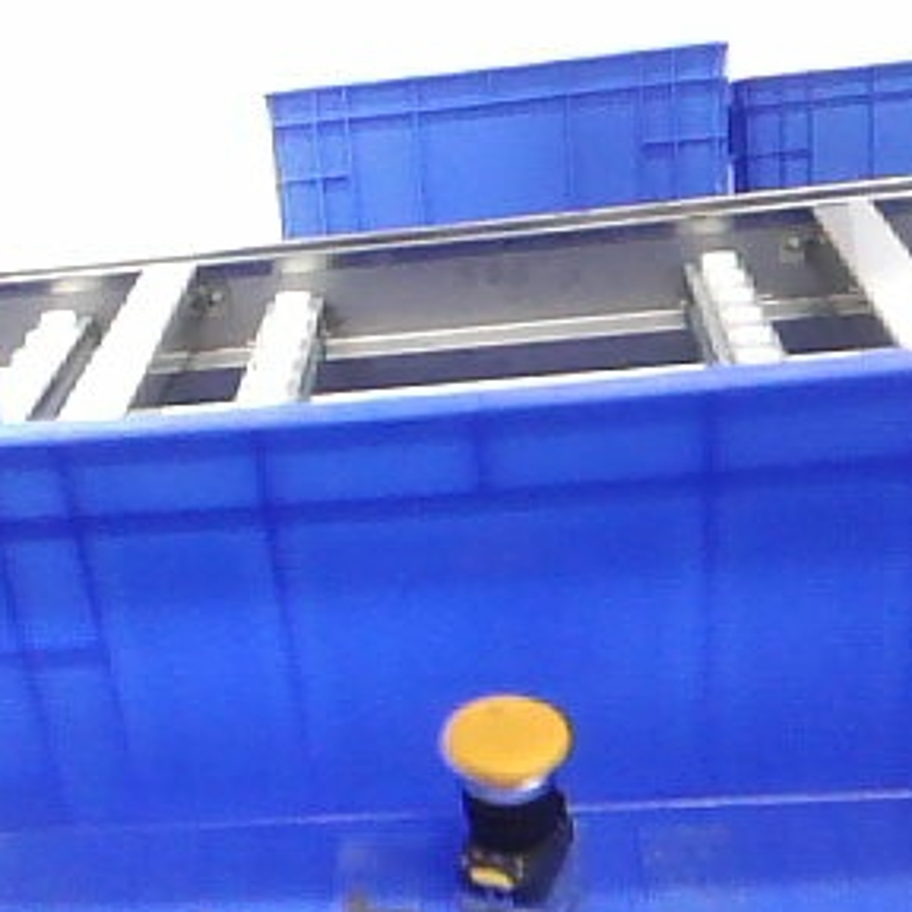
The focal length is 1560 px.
Sliding the yellow button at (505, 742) over to the crate at (625, 128) would move it in the image in this vertical direction: up.
the depth move for the crate at (625, 128) to reach the yellow button, relative to the camera, is closer
In order to be centred horizontally, the crate at (625, 128) would have to be shifted to the left.
